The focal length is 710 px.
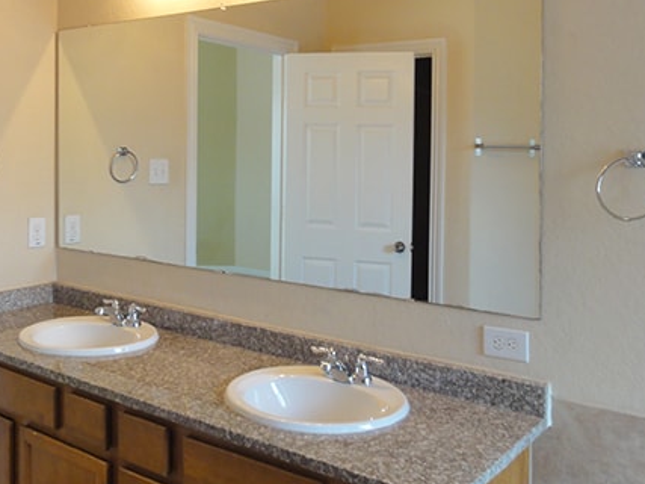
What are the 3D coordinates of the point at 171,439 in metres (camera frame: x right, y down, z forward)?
(-0.37, 0.48, 1.71)

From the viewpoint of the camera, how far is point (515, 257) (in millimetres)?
1762

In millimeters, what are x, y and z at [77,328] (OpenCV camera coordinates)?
(-860, 306, 2474)

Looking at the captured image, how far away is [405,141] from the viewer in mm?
1956

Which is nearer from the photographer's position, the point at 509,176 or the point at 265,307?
the point at 509,176

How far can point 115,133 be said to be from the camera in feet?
8.96

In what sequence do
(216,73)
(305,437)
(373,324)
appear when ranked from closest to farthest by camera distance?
(305,437), (373,324), (216,73)

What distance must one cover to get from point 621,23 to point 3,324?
2.15m

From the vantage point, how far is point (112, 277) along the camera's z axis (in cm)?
270

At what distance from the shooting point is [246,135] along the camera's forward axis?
2326 mm

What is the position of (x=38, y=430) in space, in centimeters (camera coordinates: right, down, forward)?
(-85, 56, 209)

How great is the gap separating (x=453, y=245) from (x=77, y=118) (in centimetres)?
169

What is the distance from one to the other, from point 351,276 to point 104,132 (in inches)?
50.1

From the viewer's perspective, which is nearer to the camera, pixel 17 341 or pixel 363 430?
pixel 363 430

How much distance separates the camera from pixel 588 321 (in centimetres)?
166

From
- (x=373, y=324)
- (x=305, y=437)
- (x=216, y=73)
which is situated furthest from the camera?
(x=216, y=73)

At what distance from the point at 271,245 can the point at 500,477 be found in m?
1.01

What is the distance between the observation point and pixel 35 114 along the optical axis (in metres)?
2.79

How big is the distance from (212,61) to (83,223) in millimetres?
884

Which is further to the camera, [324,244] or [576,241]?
[324,244]

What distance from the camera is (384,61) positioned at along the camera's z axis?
6.51 feet

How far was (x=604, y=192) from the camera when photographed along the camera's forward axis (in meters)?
1.63

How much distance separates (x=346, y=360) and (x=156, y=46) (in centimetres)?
136
